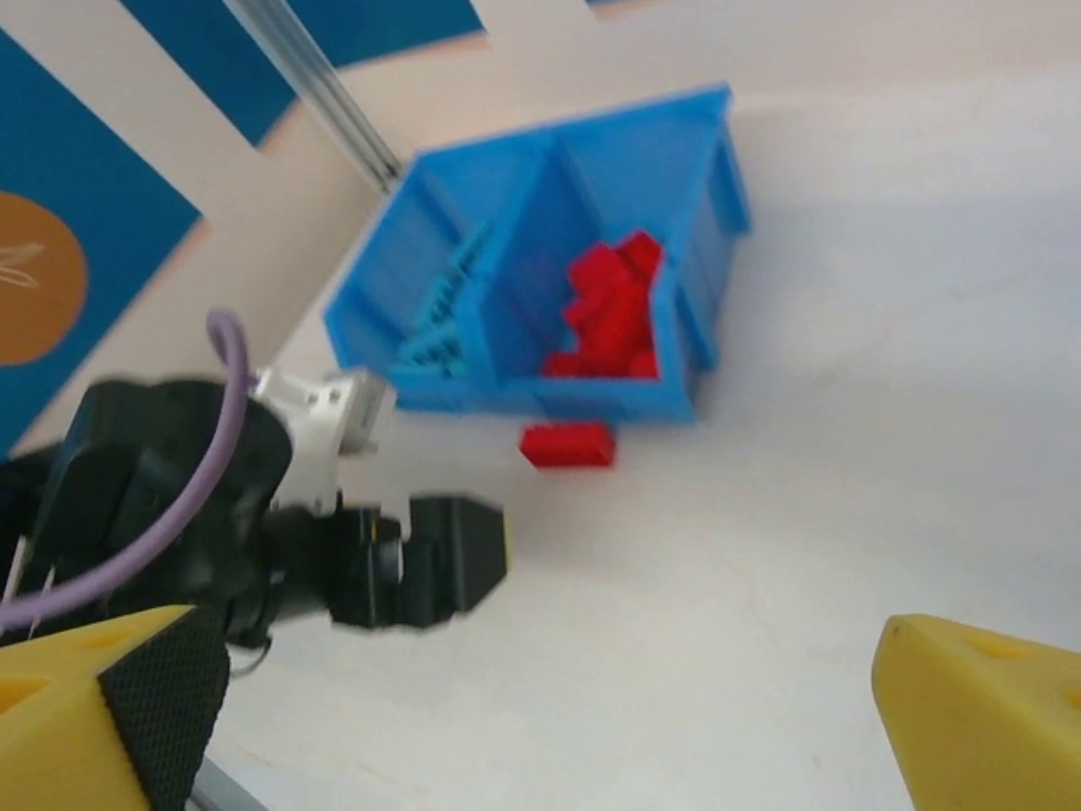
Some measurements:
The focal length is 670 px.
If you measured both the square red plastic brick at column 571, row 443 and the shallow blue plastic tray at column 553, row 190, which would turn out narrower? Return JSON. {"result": "square red plastic brick"}
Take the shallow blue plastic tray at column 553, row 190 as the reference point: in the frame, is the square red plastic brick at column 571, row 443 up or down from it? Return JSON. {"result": "down"}
